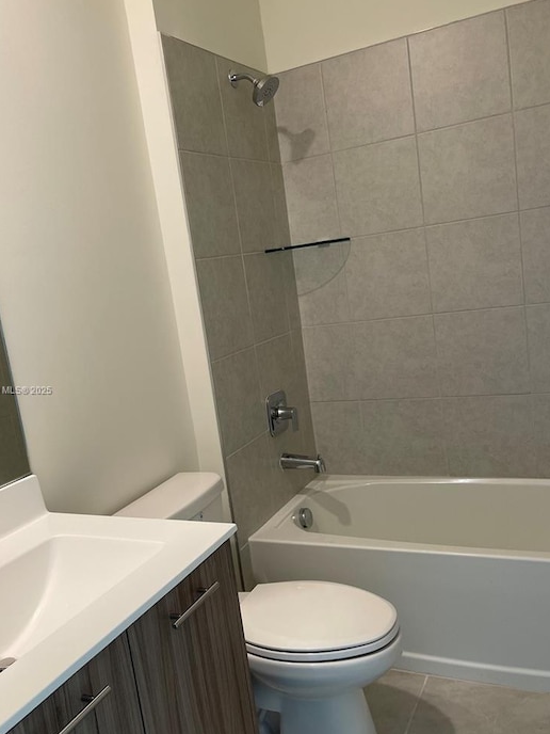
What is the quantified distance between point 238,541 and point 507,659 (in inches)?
36.4

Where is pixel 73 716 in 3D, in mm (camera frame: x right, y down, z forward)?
(-300, 518, 993)

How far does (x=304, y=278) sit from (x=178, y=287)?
79 centimetres

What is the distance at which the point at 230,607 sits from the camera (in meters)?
1.42

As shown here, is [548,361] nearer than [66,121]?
No

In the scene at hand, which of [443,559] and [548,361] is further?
[548,361]

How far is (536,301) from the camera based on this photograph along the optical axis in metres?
2.52

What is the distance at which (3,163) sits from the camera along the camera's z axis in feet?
5.37

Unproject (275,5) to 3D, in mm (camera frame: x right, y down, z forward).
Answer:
(1, -1385, 2692)

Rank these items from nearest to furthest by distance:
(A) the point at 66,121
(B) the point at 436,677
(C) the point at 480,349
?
(A) the point at 66,121 < (B) the point at 436,677 < (C) the point at 480,349

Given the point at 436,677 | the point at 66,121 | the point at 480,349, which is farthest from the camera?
the point at 480,349

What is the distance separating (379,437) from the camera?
2852 millimetres

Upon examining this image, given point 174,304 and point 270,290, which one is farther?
point 270,290

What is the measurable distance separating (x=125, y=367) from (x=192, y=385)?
310mm

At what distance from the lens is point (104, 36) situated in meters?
2.01

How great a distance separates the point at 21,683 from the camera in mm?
949

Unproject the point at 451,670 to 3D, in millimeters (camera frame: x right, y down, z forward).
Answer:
(567, 976, 2197)

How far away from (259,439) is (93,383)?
792mm

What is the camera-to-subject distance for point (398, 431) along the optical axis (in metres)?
2.81

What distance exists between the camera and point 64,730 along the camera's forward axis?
97cm

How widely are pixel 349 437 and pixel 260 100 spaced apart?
1.37 meters

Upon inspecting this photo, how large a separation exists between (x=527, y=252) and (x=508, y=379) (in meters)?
0.47

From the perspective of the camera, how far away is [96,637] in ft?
3.44
